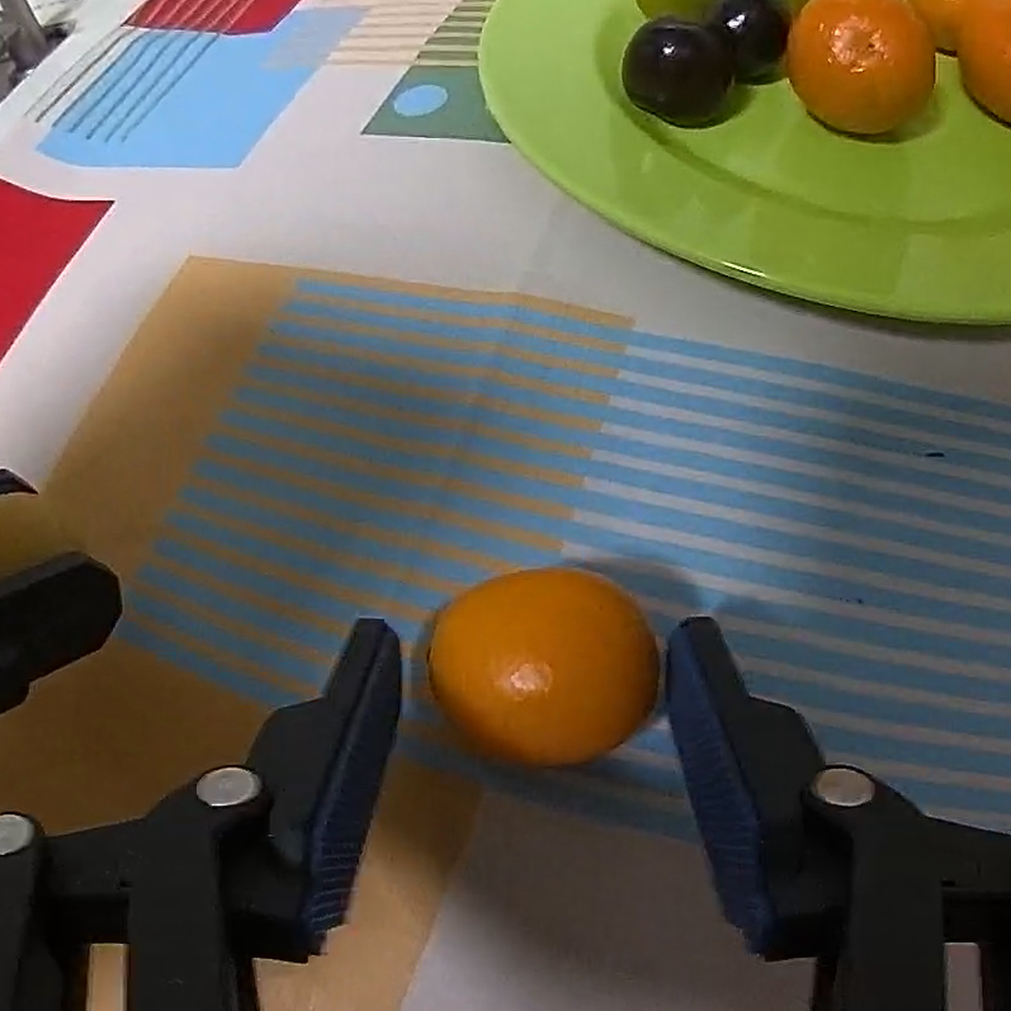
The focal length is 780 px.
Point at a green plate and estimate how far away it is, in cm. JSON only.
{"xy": [962, 217], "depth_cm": 16.7}
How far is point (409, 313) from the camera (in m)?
0.177
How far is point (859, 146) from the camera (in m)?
0.185
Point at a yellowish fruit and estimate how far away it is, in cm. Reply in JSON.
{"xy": [17, 532], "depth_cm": 11.2}
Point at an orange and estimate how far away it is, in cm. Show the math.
Position in the image: (546, 669)
Endpoints: (430, 682), (656, 653)
Apparent size = sqrt((656 - 430)**2 + (682 - 653)**2) = 228 px
Real size ~ 3.3 cm
Depth = focal length * real size / apparent size = 780 * 3.3 / 228 = 11.3 cm
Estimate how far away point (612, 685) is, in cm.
10.5
